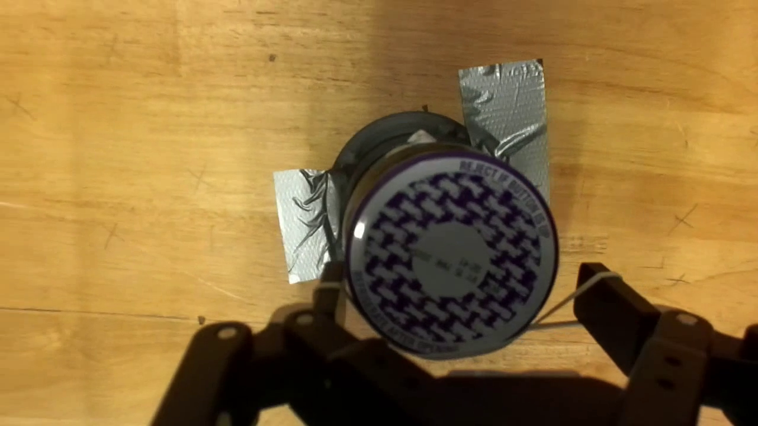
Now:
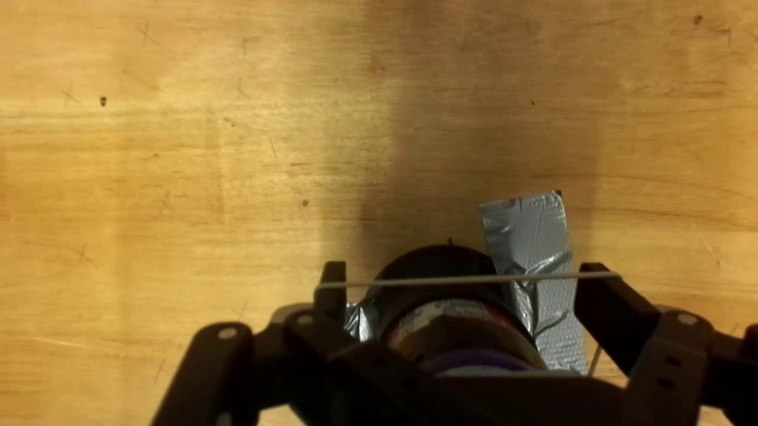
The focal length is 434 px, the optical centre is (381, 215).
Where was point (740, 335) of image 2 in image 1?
on the gripper
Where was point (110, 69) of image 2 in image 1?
out of view
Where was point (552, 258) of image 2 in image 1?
[527, 131]
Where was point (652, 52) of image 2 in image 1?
out of view
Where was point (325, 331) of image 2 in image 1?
on the gripper
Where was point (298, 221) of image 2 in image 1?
[264, 78]
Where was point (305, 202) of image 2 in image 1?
[272, 57]
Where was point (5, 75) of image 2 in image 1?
out of view
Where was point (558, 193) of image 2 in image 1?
[539, 62]
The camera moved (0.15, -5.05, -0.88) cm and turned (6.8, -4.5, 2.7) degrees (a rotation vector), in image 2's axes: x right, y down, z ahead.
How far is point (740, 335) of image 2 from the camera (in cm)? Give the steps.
In image 1: it moves with the camera, so can't triangulate
Estimated depth ≈ 26.1 cm
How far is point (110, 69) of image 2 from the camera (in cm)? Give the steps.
In image 1: out of view, so can't triangulate
Estimated depth ≈ 27.6 cm
